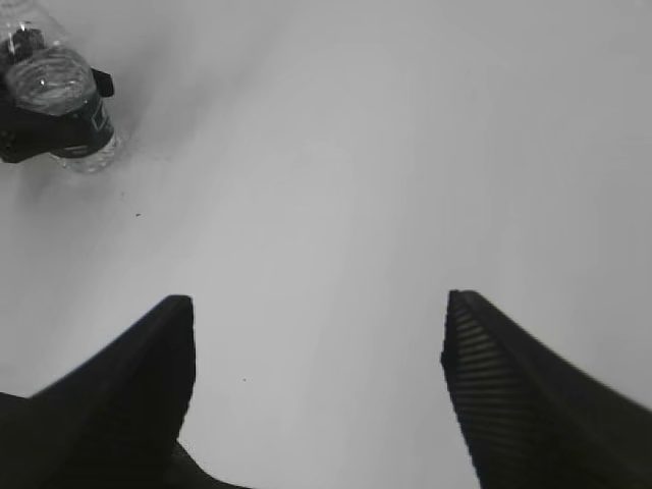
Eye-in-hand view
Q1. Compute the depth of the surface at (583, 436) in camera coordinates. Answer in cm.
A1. 6.5 cm

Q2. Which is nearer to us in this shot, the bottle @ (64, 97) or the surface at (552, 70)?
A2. The bottle @ (64, 97)

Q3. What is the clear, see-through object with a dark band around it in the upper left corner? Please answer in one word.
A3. Bottle

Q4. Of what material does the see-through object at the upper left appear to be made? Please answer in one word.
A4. Plastic

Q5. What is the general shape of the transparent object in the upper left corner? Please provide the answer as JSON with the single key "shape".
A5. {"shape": "cylindrical"}

